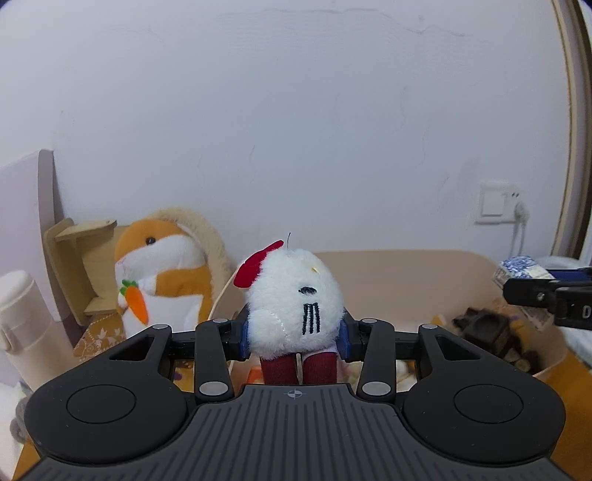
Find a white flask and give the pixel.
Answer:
[26,326]

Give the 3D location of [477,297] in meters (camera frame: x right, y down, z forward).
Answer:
(0.228, 0.068, 0.288)

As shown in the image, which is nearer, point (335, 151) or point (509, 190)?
point (335, 151)

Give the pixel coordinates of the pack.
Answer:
(518, 272)

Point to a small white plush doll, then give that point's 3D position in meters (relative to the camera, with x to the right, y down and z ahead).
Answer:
(293, 302), at (-0.001, 0.026, 0.121)

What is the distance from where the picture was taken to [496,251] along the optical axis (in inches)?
20.30

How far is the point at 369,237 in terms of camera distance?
0.461 meters

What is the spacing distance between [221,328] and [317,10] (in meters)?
0.440

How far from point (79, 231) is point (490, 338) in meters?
0.523

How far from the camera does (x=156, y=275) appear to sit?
26.2 centimetres

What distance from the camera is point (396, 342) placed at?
93 millimetres

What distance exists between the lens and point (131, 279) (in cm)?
25.9

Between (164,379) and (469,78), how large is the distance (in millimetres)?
575

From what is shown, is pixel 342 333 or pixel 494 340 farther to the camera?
pixel 494 340

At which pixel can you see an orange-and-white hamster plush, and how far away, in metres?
(162, 269), 0.267 metres

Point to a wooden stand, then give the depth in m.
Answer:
(74, 266), 0.360 m

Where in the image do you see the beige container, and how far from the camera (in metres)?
[407,269], 0.312 metres

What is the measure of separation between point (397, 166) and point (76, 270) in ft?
1.887

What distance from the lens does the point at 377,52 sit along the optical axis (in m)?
0.342

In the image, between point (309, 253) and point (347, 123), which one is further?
point (347, 123)

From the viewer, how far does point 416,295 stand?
12.70 inches

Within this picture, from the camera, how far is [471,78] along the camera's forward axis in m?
0.364

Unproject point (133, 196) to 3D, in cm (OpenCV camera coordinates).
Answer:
(-26.1, -7.5, 38.5)
